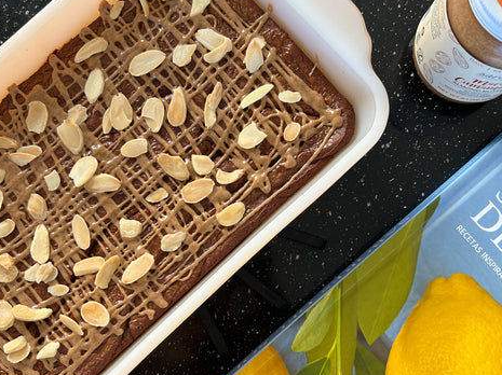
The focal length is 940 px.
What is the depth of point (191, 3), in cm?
42.5
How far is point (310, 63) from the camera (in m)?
0.426
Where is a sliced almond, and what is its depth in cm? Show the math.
Position in the image: (213, 106)
Edges: (206, 127), (219, 82)
Size in pixels = sqrt((219 - 206)**2 + (127 - 82)**2) = 47 px
True size ~ 2.1 cm
Distance = focal length * true size / size in pixels = 940 * 2.1 / 47 = 42.0 cm
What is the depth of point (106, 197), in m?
0.418
